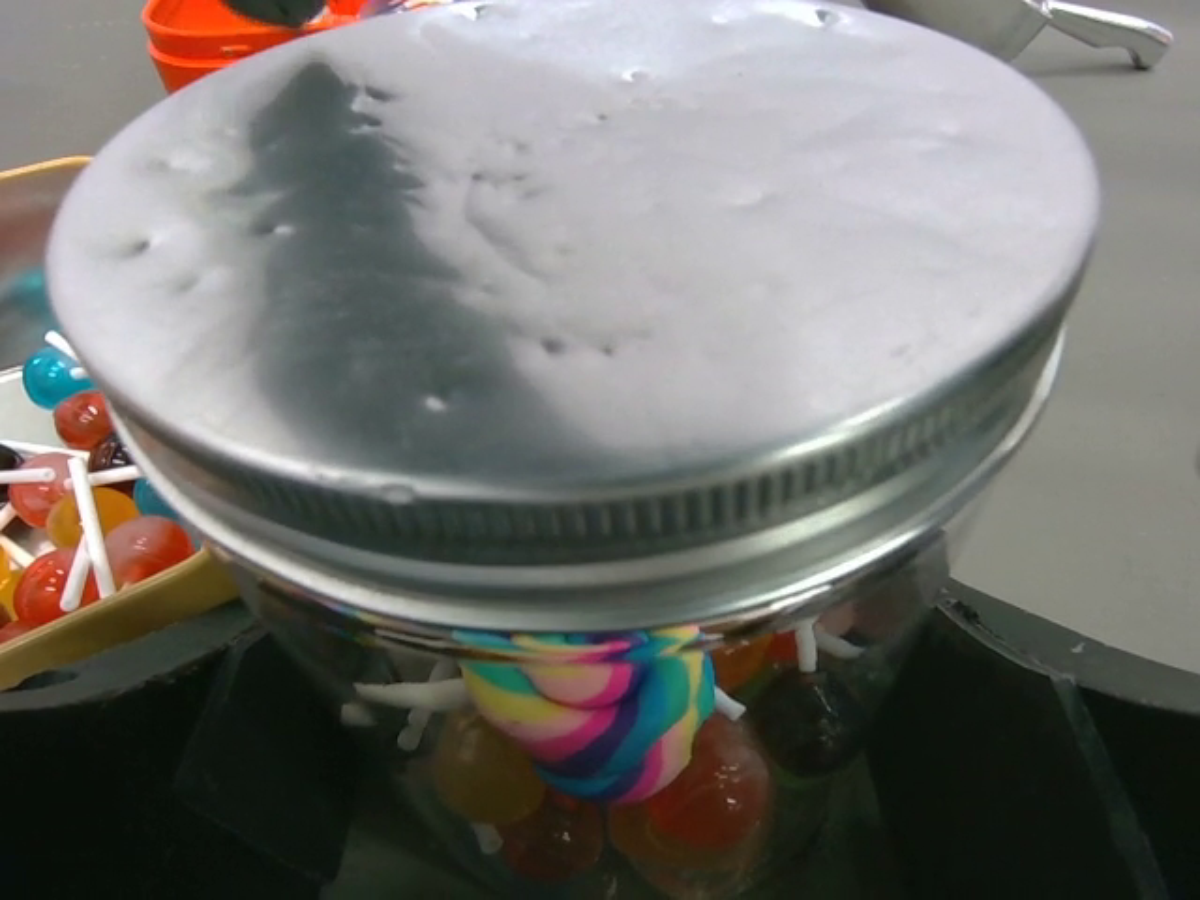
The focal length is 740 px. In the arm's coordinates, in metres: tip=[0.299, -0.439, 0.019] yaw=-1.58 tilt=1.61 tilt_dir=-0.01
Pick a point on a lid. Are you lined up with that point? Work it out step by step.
Lid: pixel (576, 314)
Spot straight below the gripper: (614, 545)
Offset right in the image ~ -0.001 m
Offset up in the image ~ -0.046 m (measured in the arm's xy plane; from this camera angle, the point appears above the landing spot)
Image right, in the arm's axes = (cos(yaw), sin(yaw)) = (cos(-1.58), sin(-1.58)) = (-0.009, -1.000)
Image up, in the arm's axes = (-sin(yaw), cos(yaw)) = (1.000, -0.009)
Move = offset right * image right + offset up * image up = -0.001 * (-0.009, -1.000) + (-0.046) * (1.000, -0.009) = (-0.046, 0.001) m
Target = tip + move = (0.299, -0.439) + (-0.046, 0.001) = (0.253, -0.438) m
Length of the move = sqrt((-0.046)**2 + 0.001**2) = 0.046 m
Lined up (within 0.02 m)? 0.046 >= 0.02, so no
